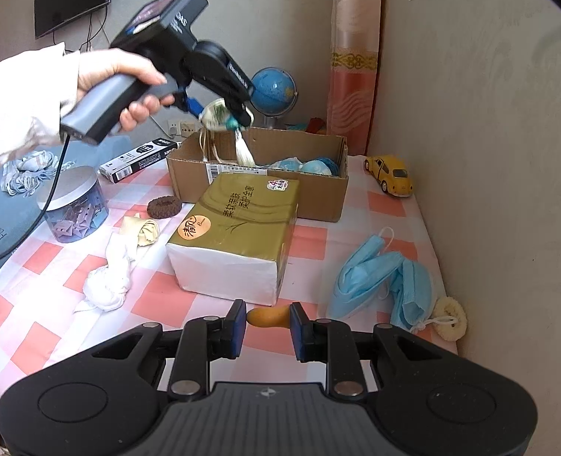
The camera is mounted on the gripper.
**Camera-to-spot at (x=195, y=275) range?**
0.229 m

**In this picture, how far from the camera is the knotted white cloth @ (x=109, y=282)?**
0.214 m

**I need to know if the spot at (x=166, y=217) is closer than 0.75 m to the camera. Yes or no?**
yes

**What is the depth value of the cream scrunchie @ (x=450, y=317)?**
0.206 m

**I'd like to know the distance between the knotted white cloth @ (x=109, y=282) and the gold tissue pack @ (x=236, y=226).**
0.131 m

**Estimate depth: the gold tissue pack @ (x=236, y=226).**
0.229 m

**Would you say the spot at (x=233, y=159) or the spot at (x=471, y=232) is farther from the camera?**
the spot at (x=233, y=159)

